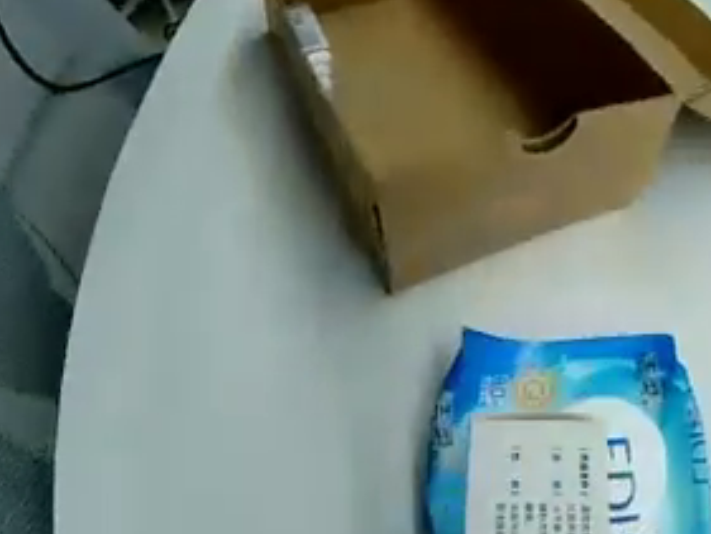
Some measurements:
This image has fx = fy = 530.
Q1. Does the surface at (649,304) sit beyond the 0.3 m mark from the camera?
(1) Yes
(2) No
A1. 2

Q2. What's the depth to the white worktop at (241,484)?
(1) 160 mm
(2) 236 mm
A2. 2

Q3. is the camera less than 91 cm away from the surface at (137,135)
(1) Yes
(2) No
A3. 1

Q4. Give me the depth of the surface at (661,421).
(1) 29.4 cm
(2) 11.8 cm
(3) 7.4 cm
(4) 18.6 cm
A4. 4

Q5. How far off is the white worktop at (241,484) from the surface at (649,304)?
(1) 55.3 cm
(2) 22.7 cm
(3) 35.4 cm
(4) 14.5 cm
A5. 2

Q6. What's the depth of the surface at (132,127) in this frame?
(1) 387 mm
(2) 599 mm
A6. 1

